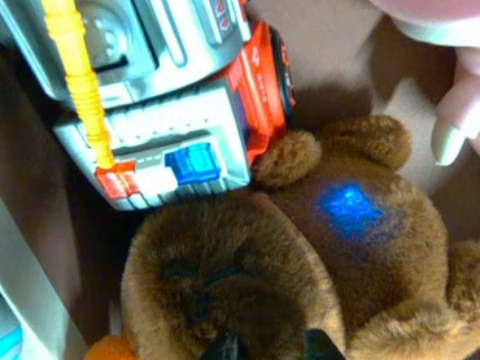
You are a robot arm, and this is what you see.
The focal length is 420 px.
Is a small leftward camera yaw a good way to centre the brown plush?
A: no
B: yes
A
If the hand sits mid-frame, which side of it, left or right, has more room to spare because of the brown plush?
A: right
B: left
B
